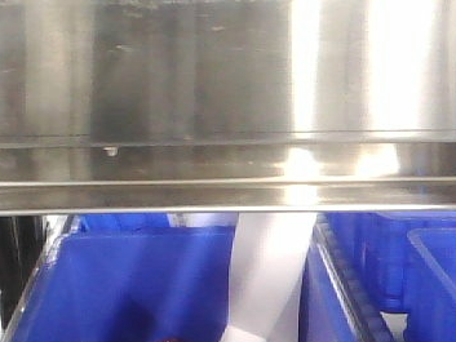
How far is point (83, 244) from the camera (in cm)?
87.9
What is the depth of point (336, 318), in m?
0.686
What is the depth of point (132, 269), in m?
0.885
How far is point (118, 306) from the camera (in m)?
0.896
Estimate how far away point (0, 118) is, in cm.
26.2
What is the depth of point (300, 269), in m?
0.817
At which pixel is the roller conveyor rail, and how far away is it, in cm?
(367, 324), 98.3 cm
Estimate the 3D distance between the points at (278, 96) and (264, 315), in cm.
66.6
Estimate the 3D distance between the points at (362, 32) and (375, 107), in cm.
3.1
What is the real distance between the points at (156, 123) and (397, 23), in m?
0.104
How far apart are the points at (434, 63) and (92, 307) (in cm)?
74.2
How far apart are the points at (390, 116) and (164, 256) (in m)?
0.654
